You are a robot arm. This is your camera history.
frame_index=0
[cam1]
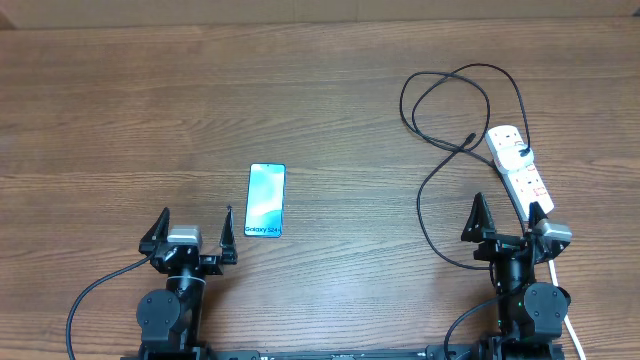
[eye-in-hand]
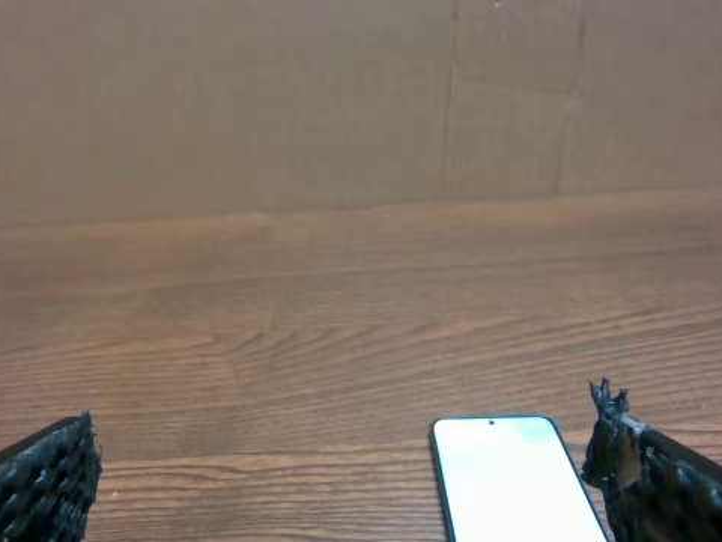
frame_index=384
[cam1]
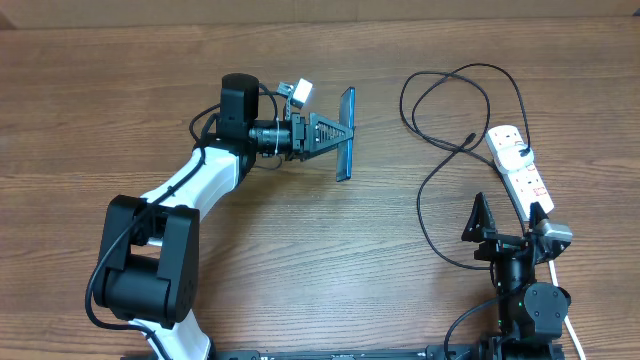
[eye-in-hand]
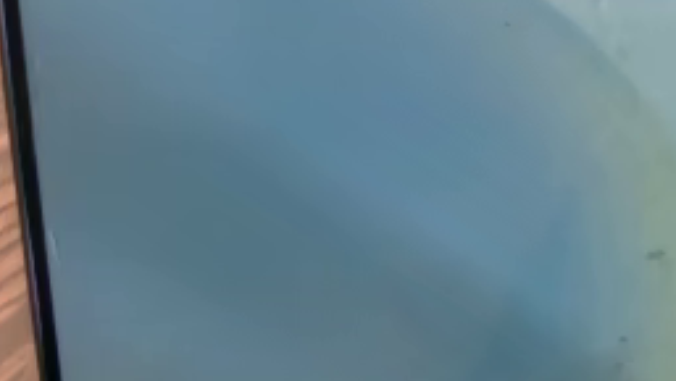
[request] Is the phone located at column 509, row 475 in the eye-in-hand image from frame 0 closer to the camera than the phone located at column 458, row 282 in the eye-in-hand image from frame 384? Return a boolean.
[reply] false
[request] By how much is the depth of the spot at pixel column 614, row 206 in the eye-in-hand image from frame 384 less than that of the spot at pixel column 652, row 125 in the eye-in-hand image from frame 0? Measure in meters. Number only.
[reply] 0.536
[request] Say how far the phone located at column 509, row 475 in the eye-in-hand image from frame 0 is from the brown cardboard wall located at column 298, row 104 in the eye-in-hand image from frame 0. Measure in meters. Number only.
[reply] 0.442
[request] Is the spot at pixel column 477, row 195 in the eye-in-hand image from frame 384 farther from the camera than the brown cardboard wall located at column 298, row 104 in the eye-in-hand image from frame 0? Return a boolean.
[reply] false
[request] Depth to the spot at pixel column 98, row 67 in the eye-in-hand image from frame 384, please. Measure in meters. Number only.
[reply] 0.076
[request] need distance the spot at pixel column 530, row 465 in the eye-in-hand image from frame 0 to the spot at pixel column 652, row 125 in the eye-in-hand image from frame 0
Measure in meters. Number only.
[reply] 0.509
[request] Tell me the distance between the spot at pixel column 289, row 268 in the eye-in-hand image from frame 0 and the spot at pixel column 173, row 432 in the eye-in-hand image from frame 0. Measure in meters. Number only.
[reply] 0.213
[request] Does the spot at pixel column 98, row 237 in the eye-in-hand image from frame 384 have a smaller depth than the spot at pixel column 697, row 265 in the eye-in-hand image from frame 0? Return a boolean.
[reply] true
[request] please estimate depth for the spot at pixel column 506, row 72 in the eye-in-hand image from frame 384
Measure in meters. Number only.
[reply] 0.075
